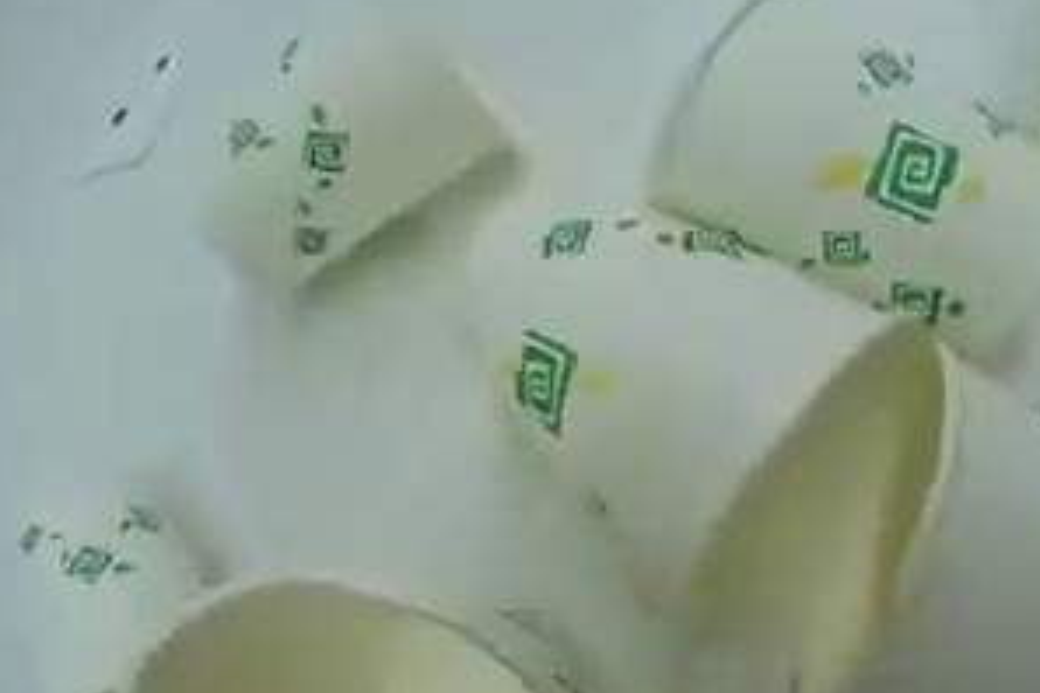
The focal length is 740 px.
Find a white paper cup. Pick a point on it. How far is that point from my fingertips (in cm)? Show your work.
Where the fingertips would meet: at (580, 659), depth ≈ 12.4 cm
White paper cup: at (754, 421), depth ≈ 11.0 cm
Ahead = object depth - fingertip depth = 11.0 - 12.4 = -1.4 cm
Right of the fingertips ≈ 2.6 cm
Down from the fingertips ≈ -4.3 cm
Distance = √(ahead² + right² + down²) = √((-1.4)² + 2.6² + (-4.3)²) = 5.2 cm
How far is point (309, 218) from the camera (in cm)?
19.2
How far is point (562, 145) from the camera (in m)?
0.225
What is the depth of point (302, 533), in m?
0.203
